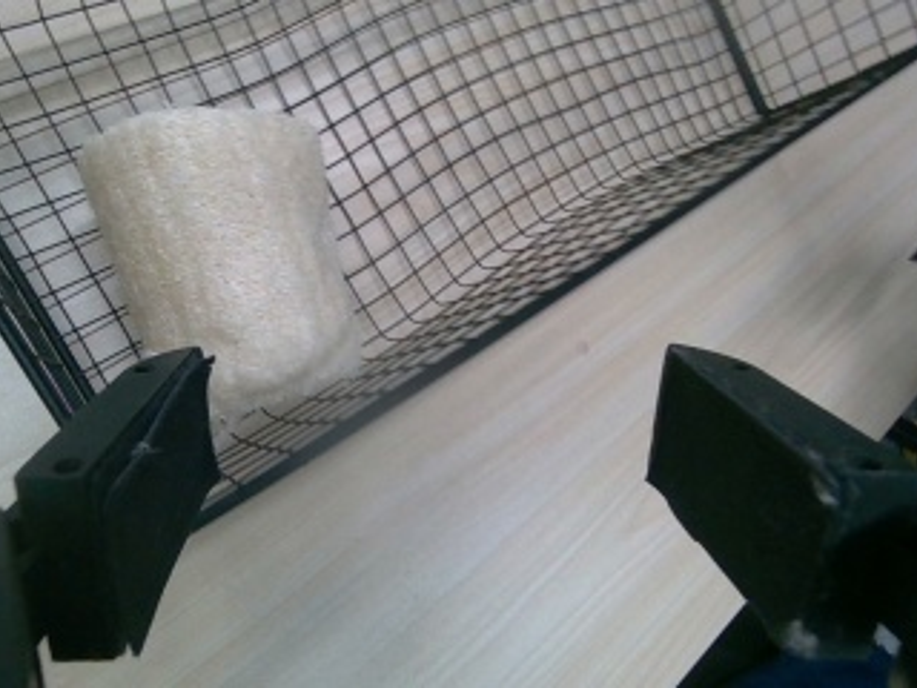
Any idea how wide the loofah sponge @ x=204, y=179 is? Around 54 mm, I'd say.
